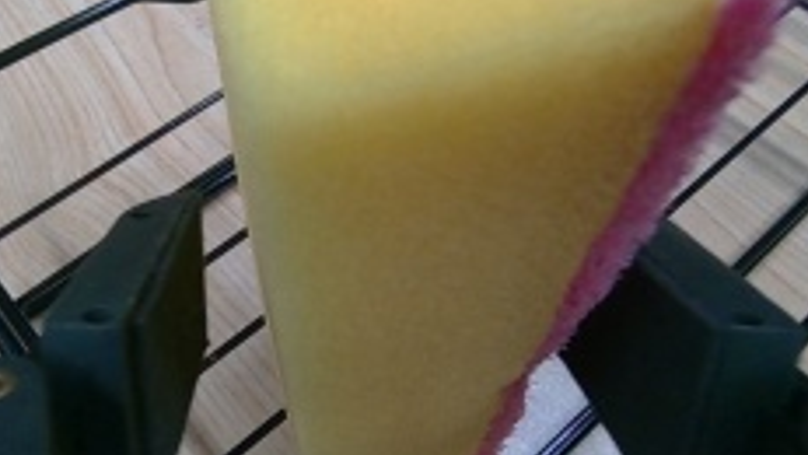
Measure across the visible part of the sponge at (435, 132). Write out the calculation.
Physical size ≈ 2.7 cm
Endpoints: (238, 167), (731, 81)
Size in pixels = √((731 − 238)² + (167 − 81)²) = 500 px
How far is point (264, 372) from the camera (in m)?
0.177
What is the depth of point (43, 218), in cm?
20.2
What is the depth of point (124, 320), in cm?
7.3
